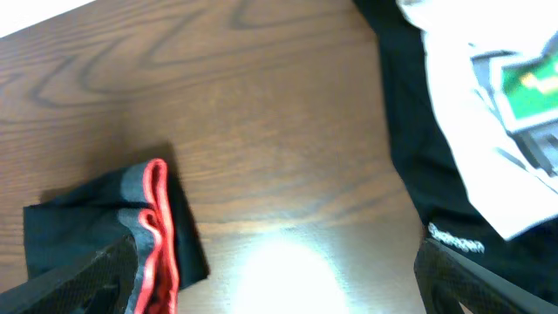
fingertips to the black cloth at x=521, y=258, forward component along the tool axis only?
12.2 centimetres.
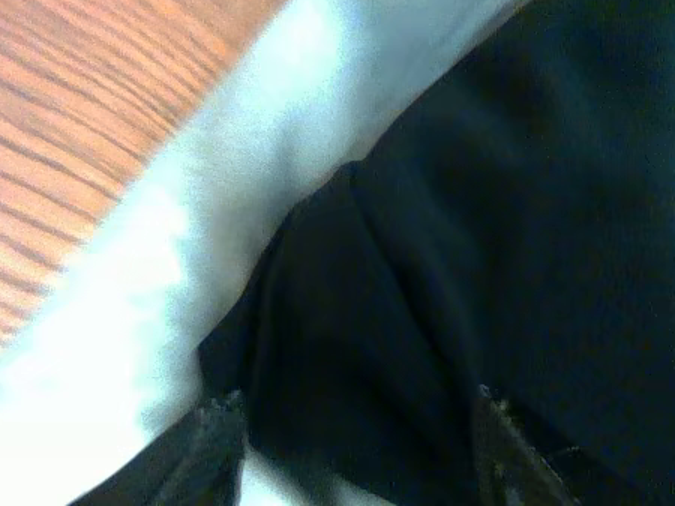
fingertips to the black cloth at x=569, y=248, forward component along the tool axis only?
4.8 centimetres.
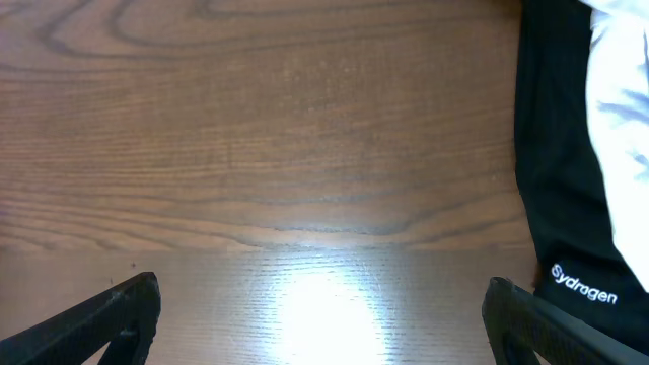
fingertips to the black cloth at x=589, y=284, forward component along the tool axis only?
12.2 centimetres.
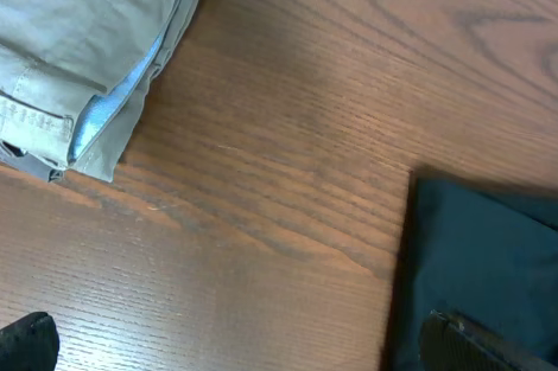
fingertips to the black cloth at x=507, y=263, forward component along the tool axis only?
18.4 centimetres.
